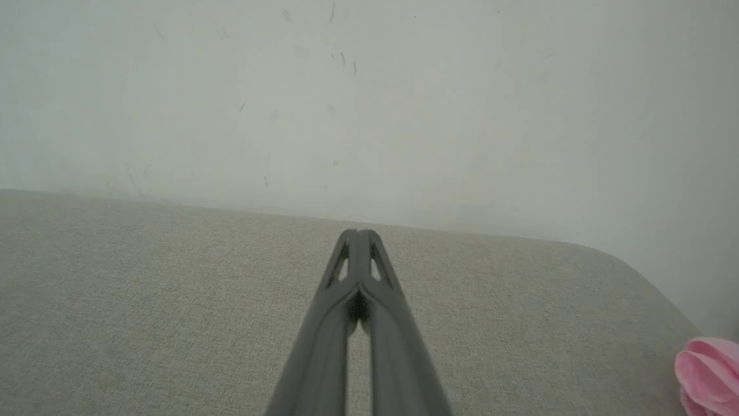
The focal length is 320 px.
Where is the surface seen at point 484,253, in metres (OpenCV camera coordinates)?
(0.146, 0.057, 0.417)

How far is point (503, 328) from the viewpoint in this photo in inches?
11.73

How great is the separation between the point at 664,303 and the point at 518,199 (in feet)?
0.78

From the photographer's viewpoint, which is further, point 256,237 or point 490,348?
point 256,237

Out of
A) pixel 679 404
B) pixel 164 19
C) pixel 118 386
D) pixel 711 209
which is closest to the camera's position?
pixel 118 386

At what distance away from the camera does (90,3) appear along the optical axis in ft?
1.46

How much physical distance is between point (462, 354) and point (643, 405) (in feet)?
0.46

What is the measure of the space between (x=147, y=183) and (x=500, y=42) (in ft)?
2.14

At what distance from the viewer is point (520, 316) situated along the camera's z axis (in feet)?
1.04

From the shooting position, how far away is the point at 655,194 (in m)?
0.54

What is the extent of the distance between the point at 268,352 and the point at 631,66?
574 millimetres

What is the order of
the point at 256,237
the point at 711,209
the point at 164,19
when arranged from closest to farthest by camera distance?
the point at 256,237 < the point at 164,19 < the point at 711,209

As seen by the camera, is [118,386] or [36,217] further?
[36,217]

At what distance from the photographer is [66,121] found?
0.54 meters

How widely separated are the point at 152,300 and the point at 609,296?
473mm

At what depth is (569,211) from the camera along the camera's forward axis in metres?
0.56

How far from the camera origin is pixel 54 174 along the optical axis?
1.976 feet

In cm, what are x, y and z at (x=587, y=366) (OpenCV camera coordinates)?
(18.2, 13.3, 27.3)

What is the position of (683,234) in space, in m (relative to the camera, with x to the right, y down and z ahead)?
(0.559, 0.048, 0.569)

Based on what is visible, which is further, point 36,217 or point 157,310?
point 36,217

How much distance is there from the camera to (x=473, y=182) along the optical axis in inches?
21.63

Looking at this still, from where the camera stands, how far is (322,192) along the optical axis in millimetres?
579

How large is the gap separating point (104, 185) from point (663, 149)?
987mm
